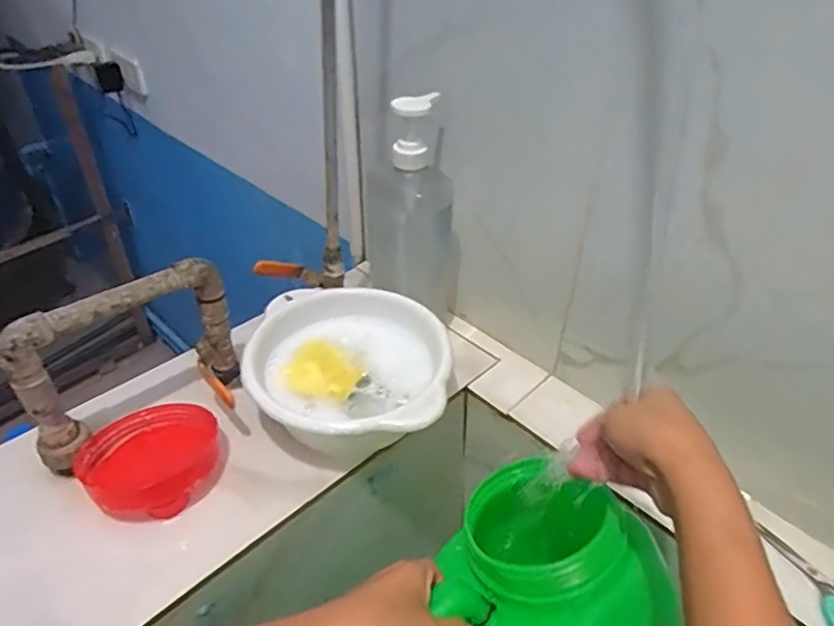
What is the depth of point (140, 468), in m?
0.532
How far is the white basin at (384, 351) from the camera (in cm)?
61.4
